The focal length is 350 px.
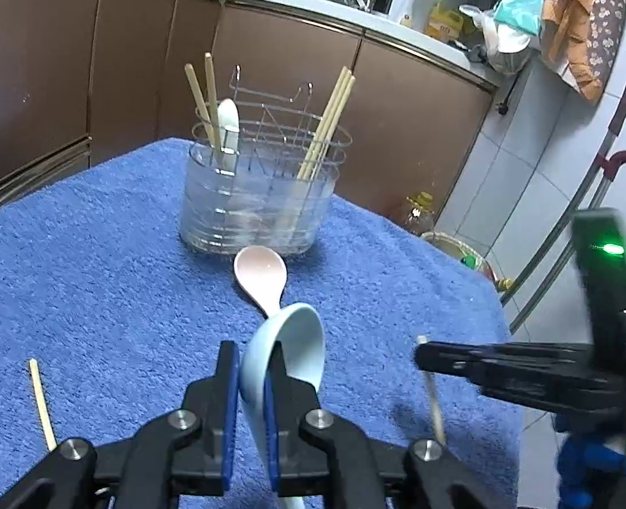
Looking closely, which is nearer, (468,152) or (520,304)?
(520,304)

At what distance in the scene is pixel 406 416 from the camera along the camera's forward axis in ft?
0.869

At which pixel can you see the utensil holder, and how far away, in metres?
[257, 200], 0.306 metres

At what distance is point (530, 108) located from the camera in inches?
30.89

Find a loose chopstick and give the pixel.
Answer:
[42,404]

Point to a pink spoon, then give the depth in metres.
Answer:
[261,271], 0.317 metres

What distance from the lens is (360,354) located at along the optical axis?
304 millimetres

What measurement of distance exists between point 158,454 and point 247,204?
0.261 metres

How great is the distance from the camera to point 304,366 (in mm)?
141

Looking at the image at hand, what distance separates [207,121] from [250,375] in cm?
22.1

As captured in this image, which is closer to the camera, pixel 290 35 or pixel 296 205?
pixel 296 205

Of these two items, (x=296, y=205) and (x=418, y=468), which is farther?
(x=296, y=205)

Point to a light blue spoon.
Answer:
(291, 348)

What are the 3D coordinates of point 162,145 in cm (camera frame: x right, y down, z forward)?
(-23.5, -17.7, 50.5)

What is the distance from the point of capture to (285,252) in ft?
1.191

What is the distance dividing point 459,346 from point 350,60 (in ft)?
3.230

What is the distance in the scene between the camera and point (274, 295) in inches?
12.28

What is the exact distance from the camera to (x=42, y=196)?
0.314 m

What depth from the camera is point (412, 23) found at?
50.58 inches

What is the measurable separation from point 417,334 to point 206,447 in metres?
0.313

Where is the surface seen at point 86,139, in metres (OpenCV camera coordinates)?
(-0.433, -0.231, 0.553)
